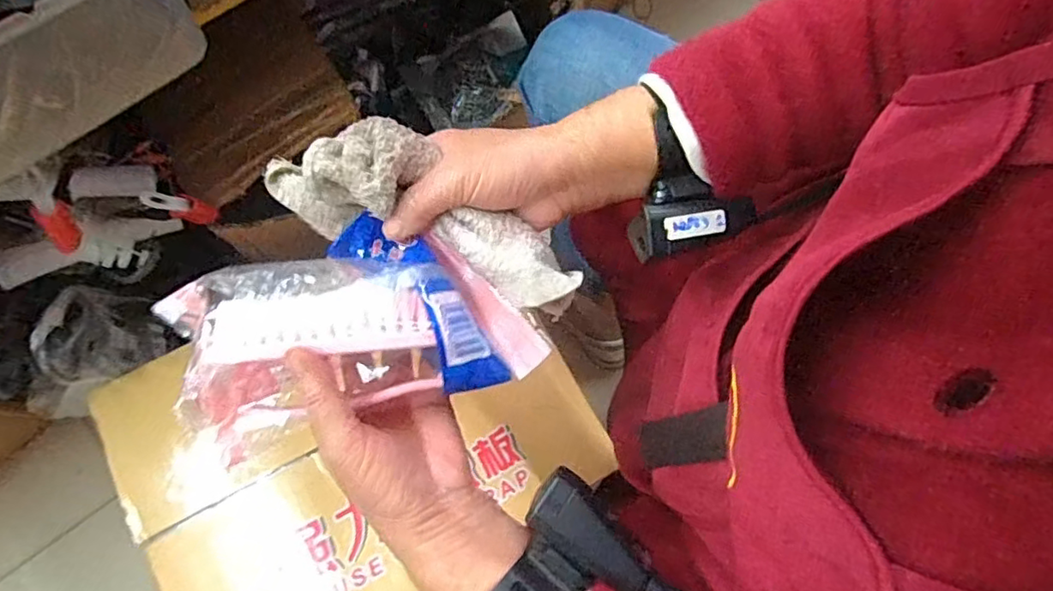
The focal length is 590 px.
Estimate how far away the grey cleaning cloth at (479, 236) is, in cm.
34.3
